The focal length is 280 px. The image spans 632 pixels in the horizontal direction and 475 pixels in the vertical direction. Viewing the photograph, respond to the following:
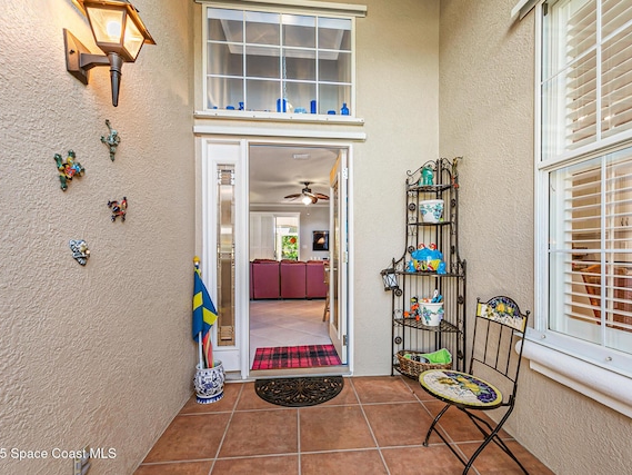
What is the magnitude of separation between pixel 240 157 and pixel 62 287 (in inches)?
66.8

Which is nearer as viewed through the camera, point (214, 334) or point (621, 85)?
point (621, 85)

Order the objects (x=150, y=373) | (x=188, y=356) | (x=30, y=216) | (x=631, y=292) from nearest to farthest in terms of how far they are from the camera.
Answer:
(x=30, y=216) → (x=631, y=292) → (x=150, y=373) → (x=188, y=356)

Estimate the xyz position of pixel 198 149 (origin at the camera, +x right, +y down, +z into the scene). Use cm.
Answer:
(-102, -76, 244)

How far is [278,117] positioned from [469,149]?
1.60 metres

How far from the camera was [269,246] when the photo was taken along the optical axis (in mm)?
9118

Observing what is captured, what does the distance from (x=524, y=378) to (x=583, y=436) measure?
0.36m

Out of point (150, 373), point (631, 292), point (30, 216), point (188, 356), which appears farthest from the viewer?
point (188, 356)

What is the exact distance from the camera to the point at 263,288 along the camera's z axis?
617cm

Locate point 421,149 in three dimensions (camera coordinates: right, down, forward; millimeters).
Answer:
(988, -818, 2576)

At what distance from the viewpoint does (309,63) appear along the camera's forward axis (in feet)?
8.74

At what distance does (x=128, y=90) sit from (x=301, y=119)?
133cm

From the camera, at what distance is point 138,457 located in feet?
5.13

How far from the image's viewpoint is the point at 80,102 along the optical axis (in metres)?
1.18

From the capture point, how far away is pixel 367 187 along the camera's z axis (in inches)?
100

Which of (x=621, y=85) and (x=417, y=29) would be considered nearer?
(x=621, y=85)

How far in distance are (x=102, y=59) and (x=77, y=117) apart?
26 cm

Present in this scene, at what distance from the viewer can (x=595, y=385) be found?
121 centimetres

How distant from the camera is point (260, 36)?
258 cm

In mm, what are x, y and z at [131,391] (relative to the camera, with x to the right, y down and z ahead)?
(-984, 820, 1511)

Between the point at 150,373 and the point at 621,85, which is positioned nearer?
the point at 621,85

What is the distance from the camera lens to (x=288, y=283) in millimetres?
6181

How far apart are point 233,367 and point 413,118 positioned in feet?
9.18
